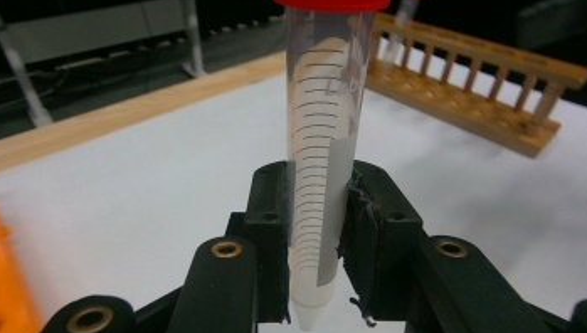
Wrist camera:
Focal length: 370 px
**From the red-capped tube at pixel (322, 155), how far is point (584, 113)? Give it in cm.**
Best guess: 52.2 centimetres.

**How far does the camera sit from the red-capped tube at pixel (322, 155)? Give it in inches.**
Approximately 3.2 inches.

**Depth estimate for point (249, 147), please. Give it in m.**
0.375 metres.

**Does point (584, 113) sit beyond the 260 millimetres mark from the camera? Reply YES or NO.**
YES

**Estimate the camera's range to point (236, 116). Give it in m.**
Close to 0.420 metres.

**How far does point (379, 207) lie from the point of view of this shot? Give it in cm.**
Maybe 7.9 centimetres.

